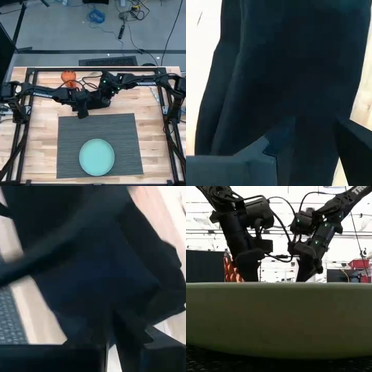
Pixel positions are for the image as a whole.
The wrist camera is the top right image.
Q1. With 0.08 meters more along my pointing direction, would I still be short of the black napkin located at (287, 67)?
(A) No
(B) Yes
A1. A

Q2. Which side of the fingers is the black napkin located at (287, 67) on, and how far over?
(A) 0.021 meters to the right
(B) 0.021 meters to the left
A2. B

